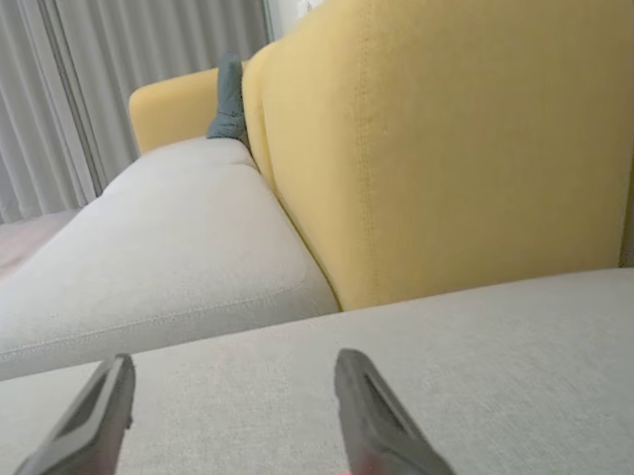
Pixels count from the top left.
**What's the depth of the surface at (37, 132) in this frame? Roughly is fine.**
345 centimeters or so.

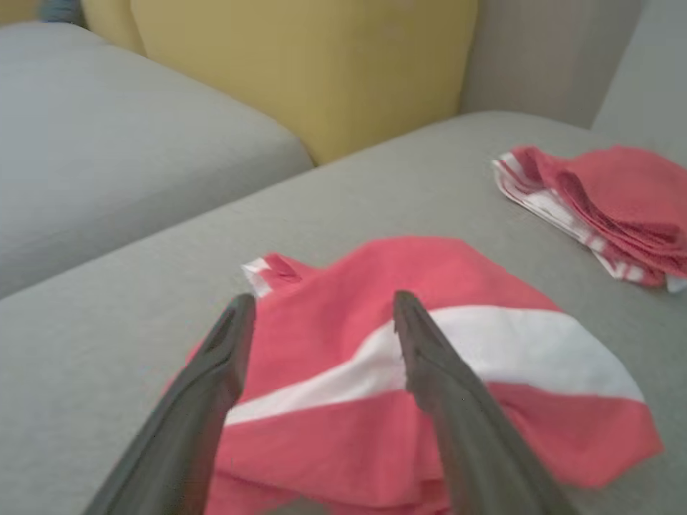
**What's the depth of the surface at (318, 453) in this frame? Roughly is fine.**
14 centimeters or so.

